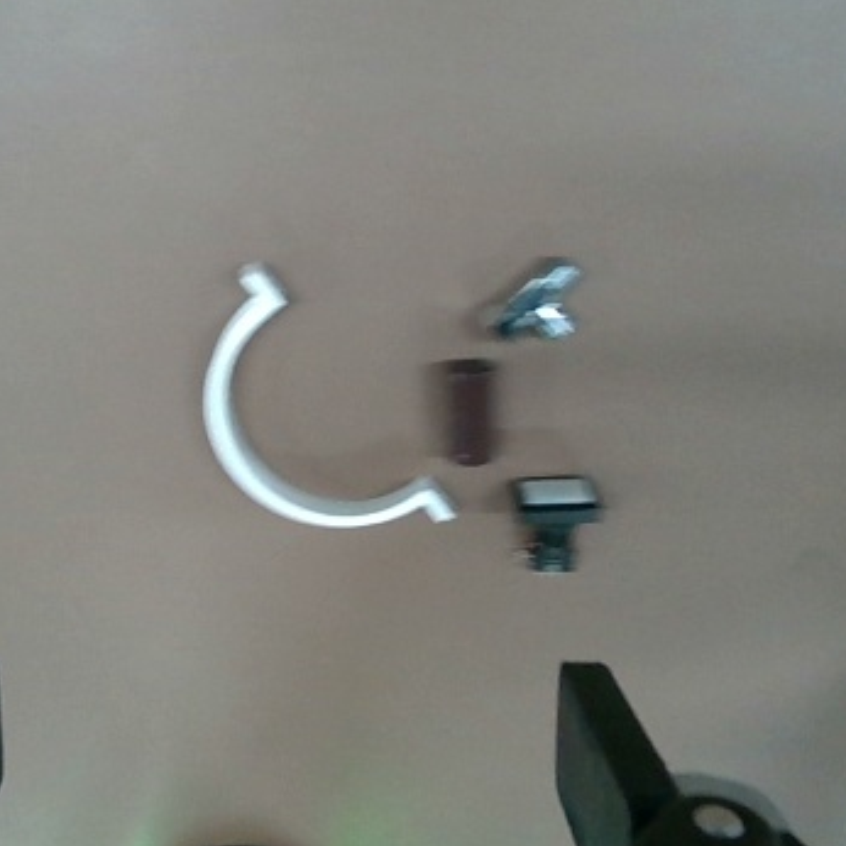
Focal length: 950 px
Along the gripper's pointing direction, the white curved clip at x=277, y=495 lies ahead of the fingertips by 43.1 cm.
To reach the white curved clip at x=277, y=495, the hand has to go left.
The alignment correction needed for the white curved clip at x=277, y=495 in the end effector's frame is 2.8 cm left and 6.2 cm down.
